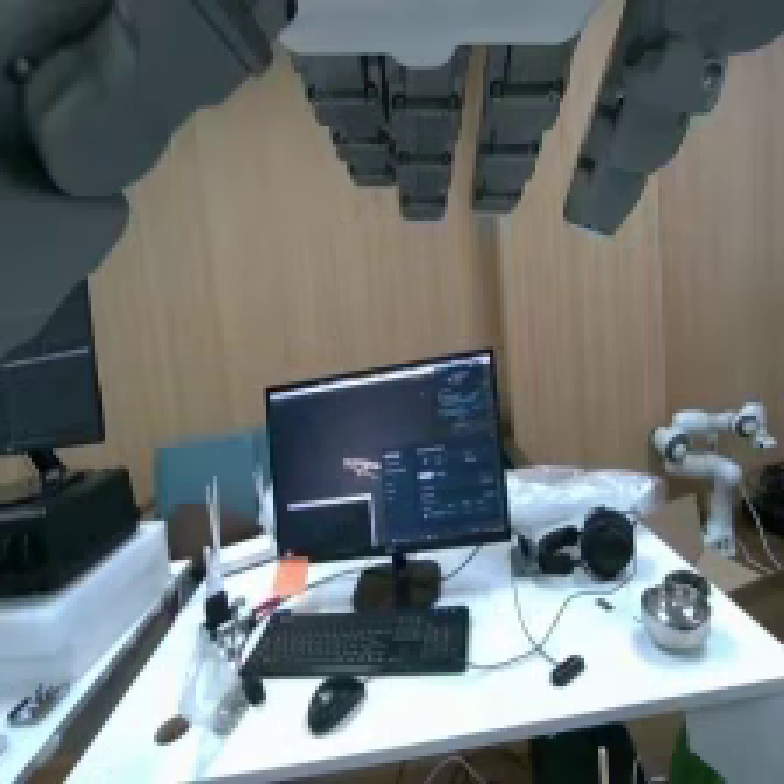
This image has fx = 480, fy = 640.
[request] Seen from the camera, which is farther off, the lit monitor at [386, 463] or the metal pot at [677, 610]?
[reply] That would be the lit monitor.
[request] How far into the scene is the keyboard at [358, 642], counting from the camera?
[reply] Roughly 96.5 cm from the viewpoint.
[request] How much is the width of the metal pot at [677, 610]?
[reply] I'd say 10.8 cm.
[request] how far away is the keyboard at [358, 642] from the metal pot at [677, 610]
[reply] roughly 59.4 cm
